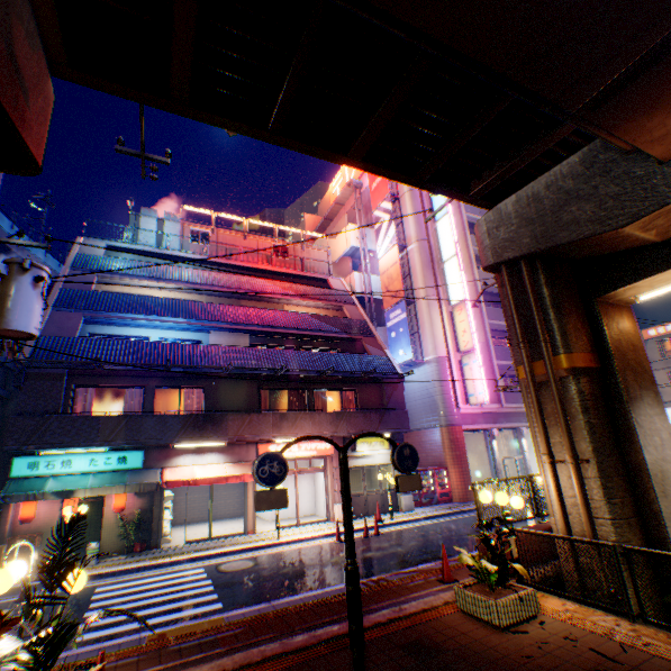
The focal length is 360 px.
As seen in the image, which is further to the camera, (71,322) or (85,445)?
(71,322)

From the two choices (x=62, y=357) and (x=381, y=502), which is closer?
(x=62, y=357)

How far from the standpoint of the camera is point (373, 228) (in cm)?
3254

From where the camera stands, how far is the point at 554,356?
8.47m

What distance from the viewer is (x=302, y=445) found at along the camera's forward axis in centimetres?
1822

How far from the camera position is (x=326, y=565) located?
1161cm

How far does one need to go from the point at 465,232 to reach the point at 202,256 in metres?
20.2

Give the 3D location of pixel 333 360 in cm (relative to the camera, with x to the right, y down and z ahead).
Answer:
(-14, 138, 2021)

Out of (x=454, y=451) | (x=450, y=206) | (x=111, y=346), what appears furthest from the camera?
(x=450, y=206)

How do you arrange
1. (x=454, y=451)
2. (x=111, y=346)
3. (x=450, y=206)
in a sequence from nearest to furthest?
(x=111, y=346) → (x=454, y=451) → (x=450, y=206)

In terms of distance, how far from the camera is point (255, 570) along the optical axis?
11.6 m

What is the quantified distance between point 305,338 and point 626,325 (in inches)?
657

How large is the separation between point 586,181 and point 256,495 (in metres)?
8.83

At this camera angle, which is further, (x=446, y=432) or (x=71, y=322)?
(x=446, y=432)

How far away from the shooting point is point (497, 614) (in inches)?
241

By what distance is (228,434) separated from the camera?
1587cm

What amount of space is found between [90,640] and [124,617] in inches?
43.6

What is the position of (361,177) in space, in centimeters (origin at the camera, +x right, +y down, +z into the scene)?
(248, -1540, 3537)

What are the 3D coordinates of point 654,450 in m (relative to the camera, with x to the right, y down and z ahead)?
(6.86, 2.46, 7.79)

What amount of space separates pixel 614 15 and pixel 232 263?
77.5 feet

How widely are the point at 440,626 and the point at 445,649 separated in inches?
30.4

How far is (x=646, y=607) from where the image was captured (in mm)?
6795

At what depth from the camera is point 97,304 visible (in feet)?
57.3
